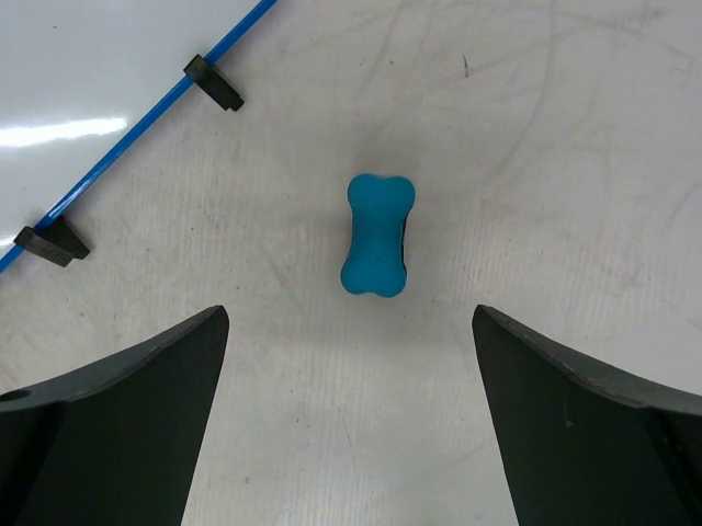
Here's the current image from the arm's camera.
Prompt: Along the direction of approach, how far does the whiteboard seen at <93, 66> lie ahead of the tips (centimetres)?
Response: 16.8 centimetres from the fingertips.

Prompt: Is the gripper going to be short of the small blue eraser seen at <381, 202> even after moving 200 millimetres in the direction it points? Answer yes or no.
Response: No

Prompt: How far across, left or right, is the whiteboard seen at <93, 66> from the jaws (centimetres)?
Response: Looks like 15.0 centimetres to the left.

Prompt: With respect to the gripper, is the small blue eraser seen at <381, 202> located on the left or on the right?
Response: Right!

